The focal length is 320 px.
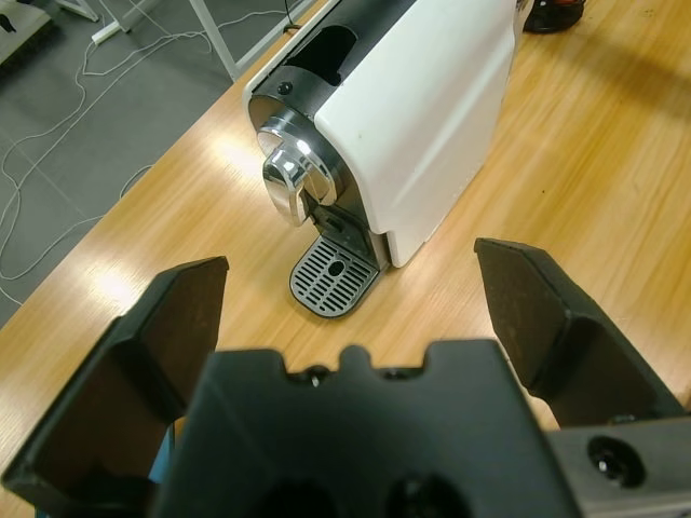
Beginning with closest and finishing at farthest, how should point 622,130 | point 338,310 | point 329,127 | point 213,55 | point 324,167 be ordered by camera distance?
point 329,127 < point 324,167 < point 338,310 < point 622,130 < point 213,55

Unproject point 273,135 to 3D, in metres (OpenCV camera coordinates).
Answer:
(-0.047, -0.086, 0.191)

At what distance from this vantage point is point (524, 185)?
36.3 cm

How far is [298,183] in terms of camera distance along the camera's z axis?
20.2cm

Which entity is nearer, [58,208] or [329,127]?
[329,127]

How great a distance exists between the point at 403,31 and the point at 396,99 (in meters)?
0.036

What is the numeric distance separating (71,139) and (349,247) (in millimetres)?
2412

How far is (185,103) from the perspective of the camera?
5.816 ft

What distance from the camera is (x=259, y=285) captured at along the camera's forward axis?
38.5 centimetres

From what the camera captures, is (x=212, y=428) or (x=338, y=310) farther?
(x=338, y=310)

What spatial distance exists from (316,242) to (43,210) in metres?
2.132

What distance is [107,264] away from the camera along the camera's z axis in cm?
44.3

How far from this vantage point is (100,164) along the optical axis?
1738 millimetres

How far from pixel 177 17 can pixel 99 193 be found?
4.569ft

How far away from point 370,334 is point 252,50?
6.443ft

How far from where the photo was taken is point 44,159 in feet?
6.109

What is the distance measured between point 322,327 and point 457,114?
23.6 cm

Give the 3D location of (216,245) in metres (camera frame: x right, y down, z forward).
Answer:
(-0.178, -0.045, 0.419)

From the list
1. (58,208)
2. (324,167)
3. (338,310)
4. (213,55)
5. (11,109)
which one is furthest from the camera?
(11,109)

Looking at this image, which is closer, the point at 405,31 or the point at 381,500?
the point at 381,500

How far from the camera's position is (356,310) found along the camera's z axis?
35.0 cm

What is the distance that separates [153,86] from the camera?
188.9 cm

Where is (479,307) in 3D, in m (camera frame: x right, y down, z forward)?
(0.129, 0.028, 0.326)
